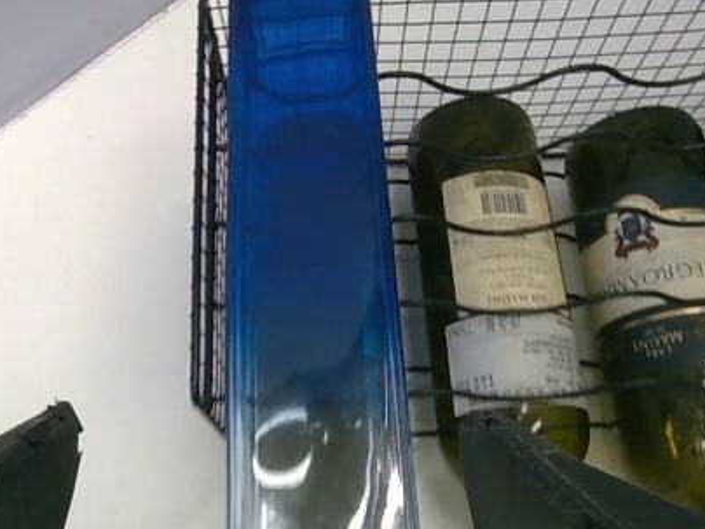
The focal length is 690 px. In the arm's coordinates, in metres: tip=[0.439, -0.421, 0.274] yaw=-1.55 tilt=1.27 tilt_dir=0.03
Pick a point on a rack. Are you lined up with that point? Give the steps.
Rack: at (578, 49)
Where the gripper would land if lowered vertically: (288, 487)
Offset right in the image: about 0.195 m
Offset up in the image: about 0.329 m
Image right, in the arm's axes = (cos(yaw), sin(yaw)) = (cos(-1.55), sin(-1.55)) = (0.021, -1.000)
Image up, in the arm's axes = (-sin(yaw), cos(yaw)) = (1.000, 0.021)
Move = offset right * image right + offset up * image up = 0.195 * (0.021, -1.000) + 0.329 * (1.000, 0.021) = (0.333, -0.188) m
Target = tip + move = (0.439, -0.421) + (0.333, -0.188) = (0.772, -0.609) m
Length of the move = sqrt(0.333^2 + (-0.188)^2) = 0.382 m
Lined up (within 0.02 m)? 0.382 >= 0.02, so no
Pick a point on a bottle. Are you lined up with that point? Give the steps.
Bottle: at (702, 437)
Where the gripper would land if lowered vertically: (288, 487)
Offset right in the image: about 0.187 m
Offset up in the image: about 0.038 m
Image right, in the arm's axes = (cos(yaw), sin(yaw)) = (cos(-1.55), sin(-1.55)) = (0.021, -1.000)
Image up, in the arm's axes = (-sin(yaw), cos(yaw)) = (1.000, 0.021)
Move = offset right * image right + offset up * image up = 0.187 * (0.021, -1.000) + 0.038 * (1.000, 0.021) = (0.042, -0.186) m
Target = tip + move = (0.439, -0.421) + (0.042, -0.186) = (0.481, -0.607) m
Length of the move = sqrt(0.042^2 + (-0.186)^2) = 0.191 m
Lined up (within 0.02 m)? 0.191 >= 0.02, so no
